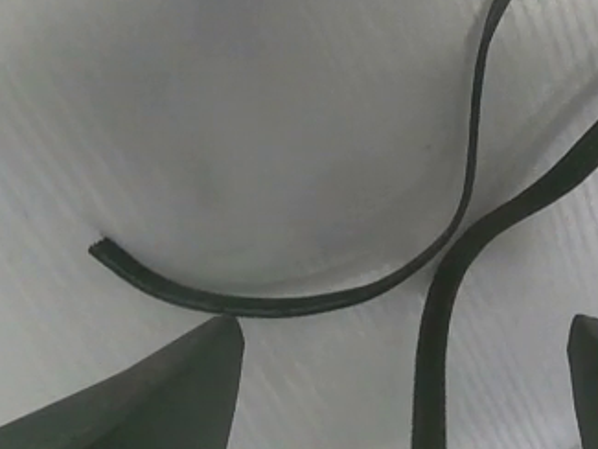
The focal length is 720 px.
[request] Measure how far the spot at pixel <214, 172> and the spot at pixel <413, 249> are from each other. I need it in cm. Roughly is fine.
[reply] Somewhere around 5 cm.
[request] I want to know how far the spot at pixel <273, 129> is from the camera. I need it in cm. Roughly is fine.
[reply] Somewhere near 17 cm.
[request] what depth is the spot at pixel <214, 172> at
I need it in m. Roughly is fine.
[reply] Roughly 0.17 m.
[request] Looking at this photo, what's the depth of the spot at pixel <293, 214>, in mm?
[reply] The spot at pixel <293, 214> sits about 172 mm away.
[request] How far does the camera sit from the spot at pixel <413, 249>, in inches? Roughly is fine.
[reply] I'd say 7 in.
